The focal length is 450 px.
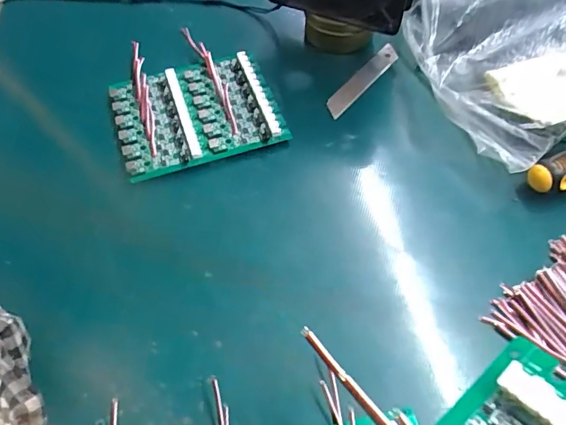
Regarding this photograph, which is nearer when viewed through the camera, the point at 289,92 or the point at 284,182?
the point at 284,182

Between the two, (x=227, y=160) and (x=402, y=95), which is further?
(x=402, y=95)

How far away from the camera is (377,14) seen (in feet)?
1.196

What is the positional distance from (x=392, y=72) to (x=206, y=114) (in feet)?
0.540

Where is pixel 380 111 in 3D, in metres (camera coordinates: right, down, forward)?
(0.082, -0.085, 0.382)

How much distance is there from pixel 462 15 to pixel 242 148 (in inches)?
7.30

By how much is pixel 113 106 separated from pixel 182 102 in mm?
55

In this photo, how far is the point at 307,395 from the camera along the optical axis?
265mm

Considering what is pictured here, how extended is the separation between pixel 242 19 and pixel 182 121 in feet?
0.496

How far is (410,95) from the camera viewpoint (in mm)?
395

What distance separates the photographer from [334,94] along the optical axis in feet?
1.219

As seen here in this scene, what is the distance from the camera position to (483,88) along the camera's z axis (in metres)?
0.334

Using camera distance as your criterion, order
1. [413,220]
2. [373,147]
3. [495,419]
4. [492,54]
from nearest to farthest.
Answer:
1. [495,419]
2. [492,54]
3. [373,147]
4. [413,220]

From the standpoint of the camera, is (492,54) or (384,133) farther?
(384,133)

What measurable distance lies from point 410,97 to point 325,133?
0.302ft

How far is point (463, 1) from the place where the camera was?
13.07 inches

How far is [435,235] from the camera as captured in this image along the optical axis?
41.3 cm

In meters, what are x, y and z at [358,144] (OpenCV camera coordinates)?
(0.062, -0.056, 0.374)

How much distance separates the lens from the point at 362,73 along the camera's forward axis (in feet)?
1.267

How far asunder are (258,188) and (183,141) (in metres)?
0.068

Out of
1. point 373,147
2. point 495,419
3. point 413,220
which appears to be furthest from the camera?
point 413,220

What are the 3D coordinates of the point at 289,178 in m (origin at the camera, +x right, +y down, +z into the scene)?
(0.005, -0.026, 0.343)

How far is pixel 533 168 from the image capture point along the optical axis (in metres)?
0.310
